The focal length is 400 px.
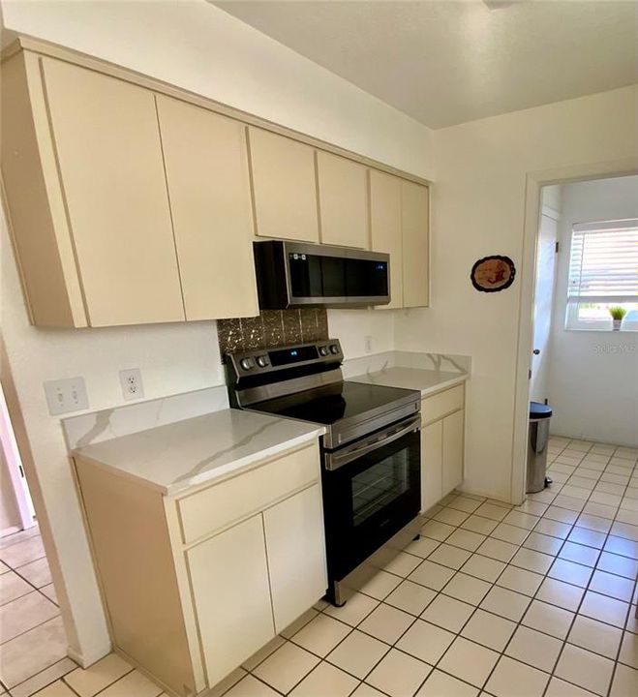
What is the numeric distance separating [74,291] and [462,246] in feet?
7.60

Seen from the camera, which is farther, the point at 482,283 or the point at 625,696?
the point at 482,283

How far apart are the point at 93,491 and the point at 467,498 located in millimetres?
2385

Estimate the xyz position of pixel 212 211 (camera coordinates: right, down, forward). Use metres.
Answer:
(-0.41, -0.53, 1.57)

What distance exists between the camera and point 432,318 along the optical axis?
291 cm

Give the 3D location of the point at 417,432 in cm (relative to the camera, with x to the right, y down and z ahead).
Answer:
(56, 47, 228)

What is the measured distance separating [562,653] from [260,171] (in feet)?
7.61

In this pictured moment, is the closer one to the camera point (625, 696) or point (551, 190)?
point (625, 696)

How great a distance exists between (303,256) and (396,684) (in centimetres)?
174

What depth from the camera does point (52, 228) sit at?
1.22 metres

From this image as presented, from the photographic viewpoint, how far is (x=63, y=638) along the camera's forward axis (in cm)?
180

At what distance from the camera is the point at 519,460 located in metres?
2.68

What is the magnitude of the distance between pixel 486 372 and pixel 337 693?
197 centimetres

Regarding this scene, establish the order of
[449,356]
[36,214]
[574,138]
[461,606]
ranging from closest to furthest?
1. [36,214]
2. [461,606]
3. [574,138]
4. [449,356]

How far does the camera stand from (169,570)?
4.26 ft

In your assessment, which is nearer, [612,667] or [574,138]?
[612,667]

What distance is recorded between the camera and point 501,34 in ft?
5.38

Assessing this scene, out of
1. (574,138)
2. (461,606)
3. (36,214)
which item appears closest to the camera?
(36,214)

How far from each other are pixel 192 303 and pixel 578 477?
10.2 ft

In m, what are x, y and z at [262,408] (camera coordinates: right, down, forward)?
(-0.28, 0.30, 2.01)

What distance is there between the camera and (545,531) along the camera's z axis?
2.41 m

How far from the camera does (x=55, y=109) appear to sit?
3.84 ft

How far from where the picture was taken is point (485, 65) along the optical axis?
1875 millimetres
